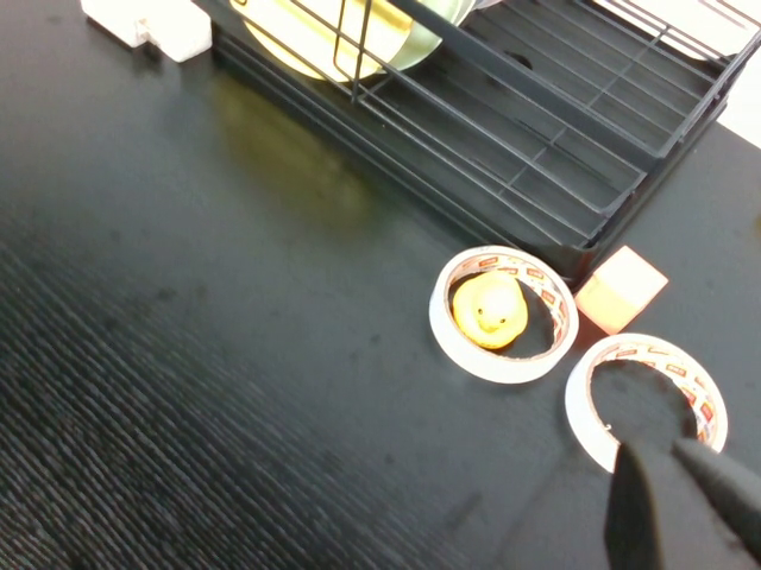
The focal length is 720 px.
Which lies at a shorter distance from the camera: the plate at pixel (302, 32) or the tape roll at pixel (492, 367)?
Pretty sure it's the tape roll.
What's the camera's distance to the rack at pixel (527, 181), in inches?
It's about 20.5 in away.
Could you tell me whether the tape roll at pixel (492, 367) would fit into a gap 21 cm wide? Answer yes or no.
Yes.
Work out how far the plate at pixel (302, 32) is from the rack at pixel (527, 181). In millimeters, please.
Looks like 193 mm.
